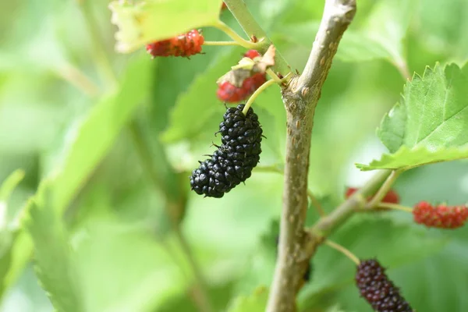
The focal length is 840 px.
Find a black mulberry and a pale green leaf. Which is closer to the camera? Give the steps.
Black mulberry: at (230, 154), depth ≈ 20.5 cm
Pale green leaf: at (101, 130), depth ≈ 30.5 cm
Depths: 20.5 < 30.5
Closer: black mulberry
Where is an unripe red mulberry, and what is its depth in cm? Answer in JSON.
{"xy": [178, 45], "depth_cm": 20.8}
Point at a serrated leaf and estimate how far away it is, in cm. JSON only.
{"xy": [199, 101], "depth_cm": 27.7}
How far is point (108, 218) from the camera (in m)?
0.386
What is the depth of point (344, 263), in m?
0.272
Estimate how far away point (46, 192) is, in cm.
24.7
